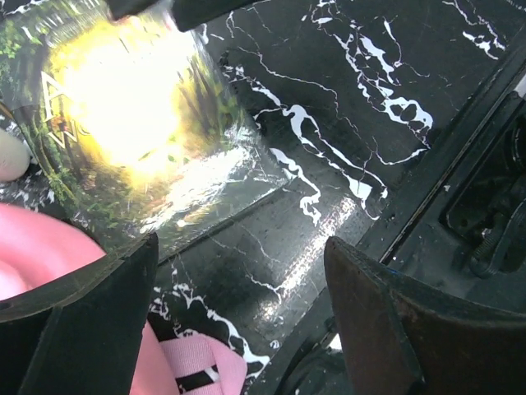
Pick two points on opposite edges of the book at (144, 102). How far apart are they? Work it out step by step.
Real span: about 15.1 cm
Endpoints: (41, 166), (211, 61)
Span in the image = sqrt((211 - 41)^2 + (166 - 61)^2) = 200 px
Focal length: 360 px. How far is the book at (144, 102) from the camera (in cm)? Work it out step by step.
Depth = focal length * real span / span in the image = 360 * 15.1 / 200 = 27.2 cm
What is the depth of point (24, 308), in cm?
7.2
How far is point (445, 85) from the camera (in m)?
0.294
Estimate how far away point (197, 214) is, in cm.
26.9
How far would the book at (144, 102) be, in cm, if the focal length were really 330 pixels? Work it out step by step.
Depth = focal length * real span / span in the image = 330 * 15.1 / 200 = 24.9 cm
